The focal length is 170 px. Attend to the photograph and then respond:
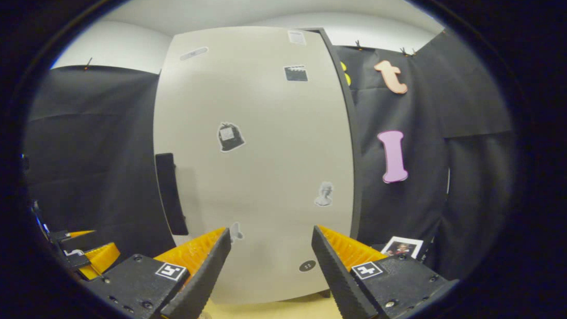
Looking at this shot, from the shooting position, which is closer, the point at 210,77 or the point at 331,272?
the point at 331,272

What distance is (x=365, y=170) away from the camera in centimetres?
71.0

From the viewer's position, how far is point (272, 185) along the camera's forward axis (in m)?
0.23

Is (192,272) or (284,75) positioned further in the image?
(284,75)

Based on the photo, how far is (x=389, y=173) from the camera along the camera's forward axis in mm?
678

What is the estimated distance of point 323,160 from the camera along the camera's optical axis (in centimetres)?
25.5

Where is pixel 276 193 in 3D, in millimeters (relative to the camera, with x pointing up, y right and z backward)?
(-56, -10, -234)

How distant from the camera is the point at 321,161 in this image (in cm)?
25.4

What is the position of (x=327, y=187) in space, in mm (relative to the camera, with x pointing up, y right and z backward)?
(-51, 72, -258)

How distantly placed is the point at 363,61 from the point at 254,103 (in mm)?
905

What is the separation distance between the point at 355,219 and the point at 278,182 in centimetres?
18.0

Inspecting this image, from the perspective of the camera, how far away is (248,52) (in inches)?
8.74

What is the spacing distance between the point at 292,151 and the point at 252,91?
0.12 m

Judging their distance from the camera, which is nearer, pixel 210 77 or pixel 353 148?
pixel 210 77

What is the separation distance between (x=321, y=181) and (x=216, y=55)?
0.29m

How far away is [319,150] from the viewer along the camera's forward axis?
253 millimetres

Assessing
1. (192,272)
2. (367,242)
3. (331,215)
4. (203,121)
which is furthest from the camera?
(367,242)

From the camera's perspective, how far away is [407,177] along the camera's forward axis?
2.128 ft

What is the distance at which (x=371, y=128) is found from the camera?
0.71m

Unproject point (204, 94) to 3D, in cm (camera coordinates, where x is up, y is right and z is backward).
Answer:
(10.9, -11.2, -20.3)

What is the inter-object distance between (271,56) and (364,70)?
0.77m

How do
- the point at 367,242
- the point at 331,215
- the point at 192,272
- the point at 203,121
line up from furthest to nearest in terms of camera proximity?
the point at 367,242
the point at 331,215
the point at 203,121
the point at 192,272

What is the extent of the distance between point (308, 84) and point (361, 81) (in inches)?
27.47
